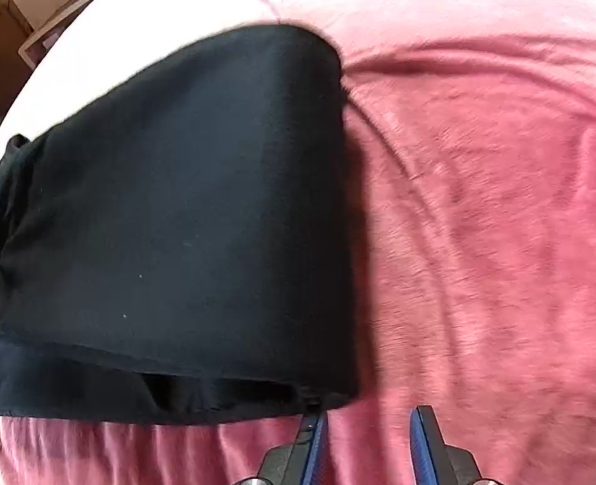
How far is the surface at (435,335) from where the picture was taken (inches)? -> The surface at (435,335) appears at a camera distance of 5.1 inches.
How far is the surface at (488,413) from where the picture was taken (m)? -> Measured from the camera, the surface at (488,413) is 0.113 meters away.
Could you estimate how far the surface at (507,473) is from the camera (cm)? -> The surface at (507,473) lies at roughly 10.4 centimeters from the camera.
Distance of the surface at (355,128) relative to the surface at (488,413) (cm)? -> The Euclidean distance from the surface at (488,413) to the surface at (355,128) measures 14.5 centimeters.
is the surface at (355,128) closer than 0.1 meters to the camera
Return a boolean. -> False
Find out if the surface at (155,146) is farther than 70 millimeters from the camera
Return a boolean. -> True
